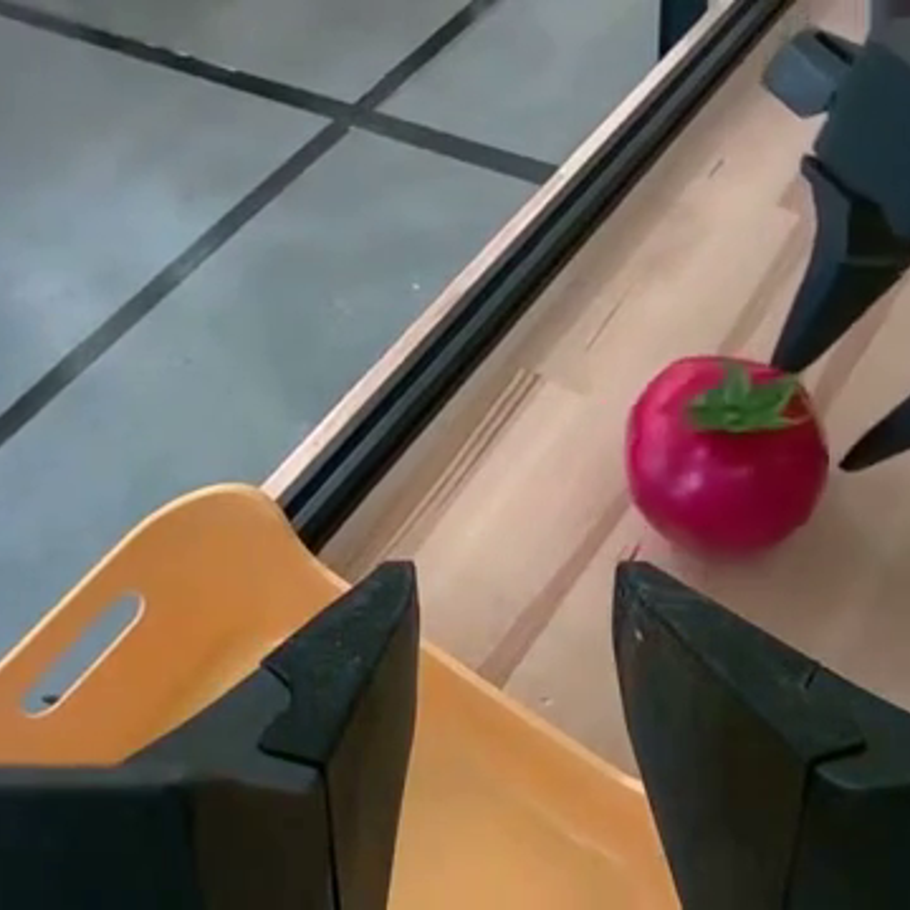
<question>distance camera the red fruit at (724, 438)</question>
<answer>It's about 25.9 cm away.</answer>
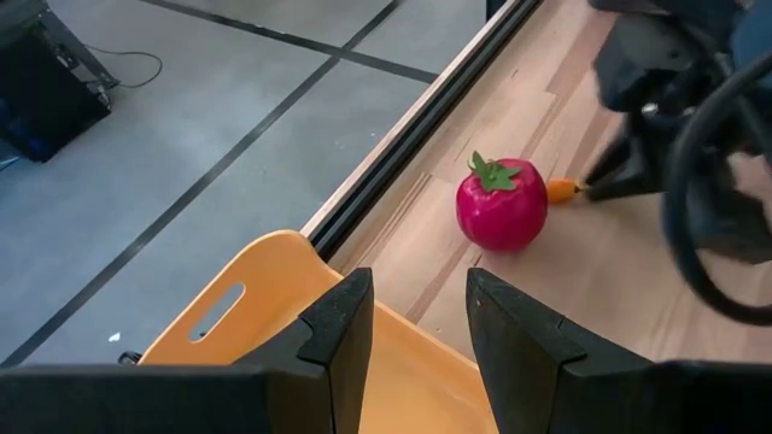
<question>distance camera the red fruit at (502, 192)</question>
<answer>It's about 26.3 cm away.</answer>
